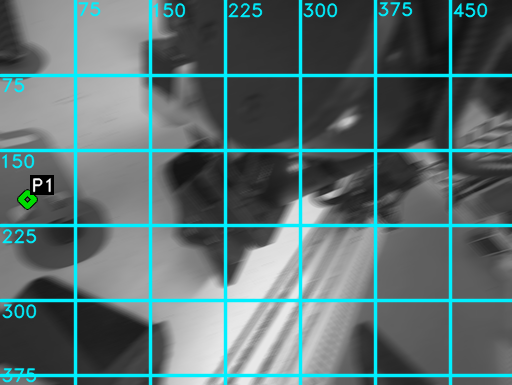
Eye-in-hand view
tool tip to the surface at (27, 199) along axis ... 12.6 centimeters
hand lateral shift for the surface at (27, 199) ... Left: 21.8 centimeters
